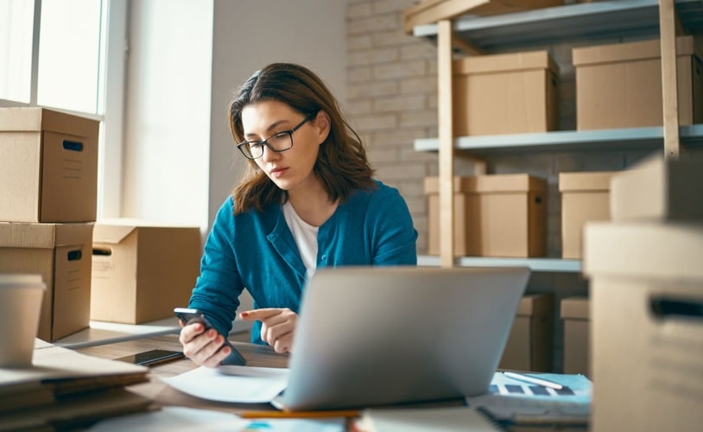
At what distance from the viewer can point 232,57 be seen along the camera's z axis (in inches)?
93.4

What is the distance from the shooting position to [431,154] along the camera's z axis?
2854 mm

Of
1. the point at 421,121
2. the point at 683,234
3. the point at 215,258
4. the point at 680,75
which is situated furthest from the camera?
the point at 421,121

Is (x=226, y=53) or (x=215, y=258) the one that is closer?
(x=215, y=258)

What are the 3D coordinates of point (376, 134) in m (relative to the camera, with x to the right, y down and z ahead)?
(0.11, -0.37, 2.98)

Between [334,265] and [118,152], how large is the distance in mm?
1204

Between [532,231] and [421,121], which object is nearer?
[532,231]

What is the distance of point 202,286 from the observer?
1540 mm

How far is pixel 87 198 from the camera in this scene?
1.81 m

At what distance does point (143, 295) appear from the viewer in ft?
6.61

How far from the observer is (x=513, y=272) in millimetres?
861

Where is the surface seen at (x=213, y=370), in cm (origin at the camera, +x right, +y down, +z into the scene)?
(-23, 25, 108)

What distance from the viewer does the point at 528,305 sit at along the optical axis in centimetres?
222

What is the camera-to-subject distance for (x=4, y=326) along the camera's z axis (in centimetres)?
79

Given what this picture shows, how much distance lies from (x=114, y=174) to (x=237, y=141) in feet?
2.90

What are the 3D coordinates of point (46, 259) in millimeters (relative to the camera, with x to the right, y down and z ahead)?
(-774, 111, 1664)

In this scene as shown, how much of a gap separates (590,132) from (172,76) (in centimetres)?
145

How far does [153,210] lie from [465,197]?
1.12 m

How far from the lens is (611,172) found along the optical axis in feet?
7.10

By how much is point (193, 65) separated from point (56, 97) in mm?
462

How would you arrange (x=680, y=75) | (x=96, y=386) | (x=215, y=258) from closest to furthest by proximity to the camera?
(x=96, y=386) < (x=215, y=258) < (x=680, y=75)

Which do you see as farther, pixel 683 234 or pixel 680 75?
pixel 680 75

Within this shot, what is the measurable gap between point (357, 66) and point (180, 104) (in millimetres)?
1002
